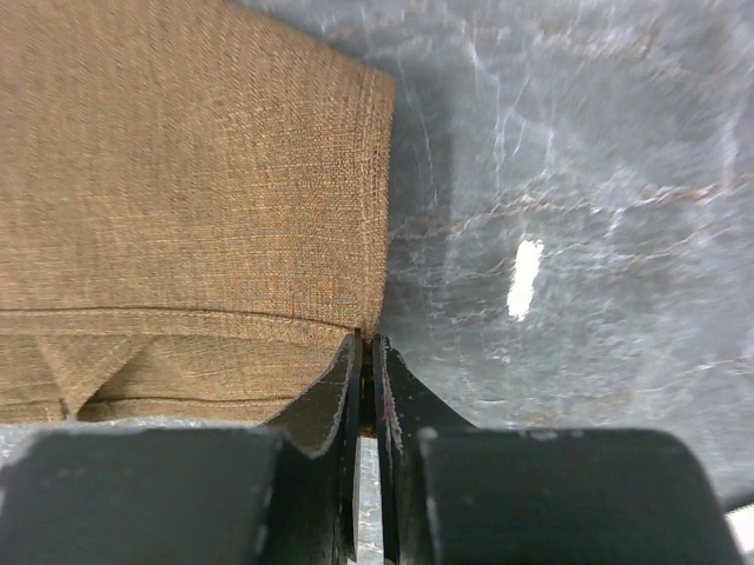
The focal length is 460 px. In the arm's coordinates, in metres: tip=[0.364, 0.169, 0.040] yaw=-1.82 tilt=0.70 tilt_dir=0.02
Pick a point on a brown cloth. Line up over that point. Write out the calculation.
Brown cloth: at (194, 181)
Where the gripper would land: (381, 328)
Error right in the image ≈ -0.073 m
Error up in the image ≈ 0.054 m
Image right, in the arm's axes = (cos(yaw), sin(yaw)) = (cos(-1.82), sin(-1.82)) = (-0.247, -0.969)
Image up, in the arm's axes = (-sin(yaw), cos(yaw)) = (0.969, -0.247)
Move = error right · image right + error up · image up = -0.073 · (-0.247, -0.969) + 0.054 · (0.969, -0.247) = (0.070, 0.057) m
New position = tip + move = (0.364, 0.169) + (0.070, 0.057) = (0.434, 0.226) m
Distance to move = √(0.070² + 0.057²) = 0.090 m
Lined up already (within 0.02 m)? 0.090 ≥ 0.02, so no
